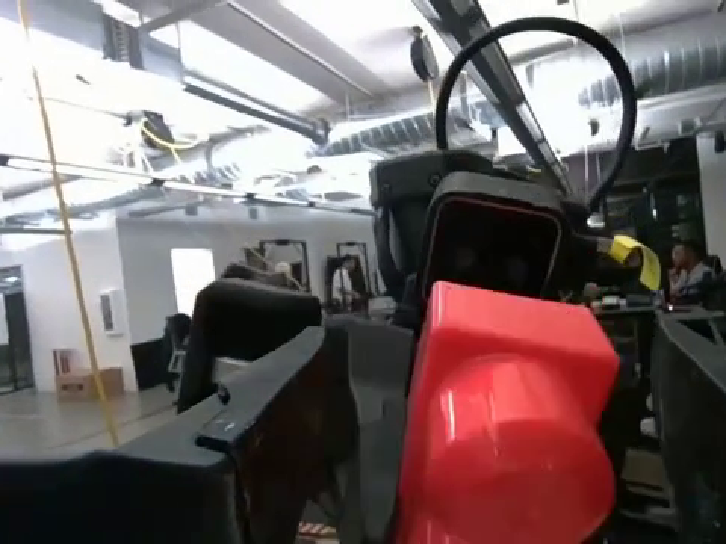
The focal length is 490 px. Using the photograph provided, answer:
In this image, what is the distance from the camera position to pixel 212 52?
3684 mm

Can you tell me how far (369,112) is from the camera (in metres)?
4.514

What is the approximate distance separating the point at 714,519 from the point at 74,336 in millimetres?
6508

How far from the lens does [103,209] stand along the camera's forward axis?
18.235 ft

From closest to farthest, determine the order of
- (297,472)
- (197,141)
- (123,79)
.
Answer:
1. (297,472)
2. (123,79)
3. (197,141)

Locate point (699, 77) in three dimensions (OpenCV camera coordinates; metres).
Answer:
(2.685, -1.554, 3.692)

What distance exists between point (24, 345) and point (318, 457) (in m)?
6.720

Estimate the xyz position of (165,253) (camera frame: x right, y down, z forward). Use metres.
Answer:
(-2.241, -0.216, 5.771)

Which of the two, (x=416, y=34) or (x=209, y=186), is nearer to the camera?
(x=416, y=34)

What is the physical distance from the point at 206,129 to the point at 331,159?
1.261 m

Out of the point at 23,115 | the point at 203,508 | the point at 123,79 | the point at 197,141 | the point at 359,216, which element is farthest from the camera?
the point at 359,216

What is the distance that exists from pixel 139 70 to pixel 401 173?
3438 millimetres

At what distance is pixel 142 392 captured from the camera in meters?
5.768

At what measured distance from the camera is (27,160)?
13.452 feet

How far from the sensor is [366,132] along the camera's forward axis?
457.2 centimetres

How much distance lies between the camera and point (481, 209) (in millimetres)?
168

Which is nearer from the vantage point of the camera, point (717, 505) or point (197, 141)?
point (717, 505)

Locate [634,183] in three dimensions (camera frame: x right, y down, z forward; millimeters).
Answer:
(2784, -909, 4808)

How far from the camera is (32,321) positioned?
5.675 metres

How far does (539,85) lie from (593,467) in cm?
423.6

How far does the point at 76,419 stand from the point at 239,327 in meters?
5.564

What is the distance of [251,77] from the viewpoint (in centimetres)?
403.2

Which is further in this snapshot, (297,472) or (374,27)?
(374,27)
